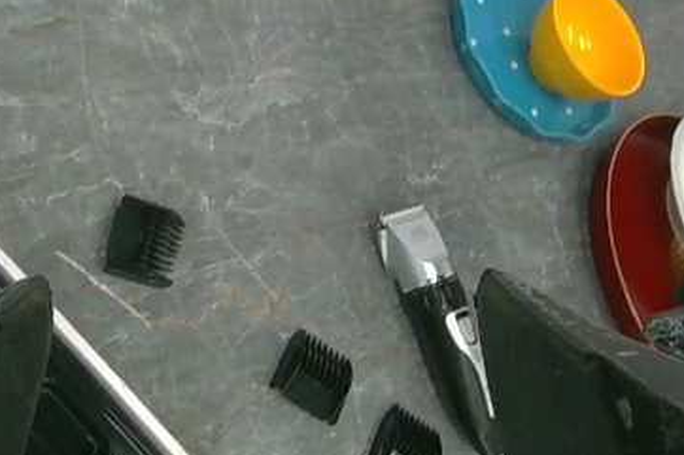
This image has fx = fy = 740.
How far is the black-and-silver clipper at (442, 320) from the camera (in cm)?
50.1
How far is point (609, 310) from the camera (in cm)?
63.6
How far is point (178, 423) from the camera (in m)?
0.427
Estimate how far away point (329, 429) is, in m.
0.473
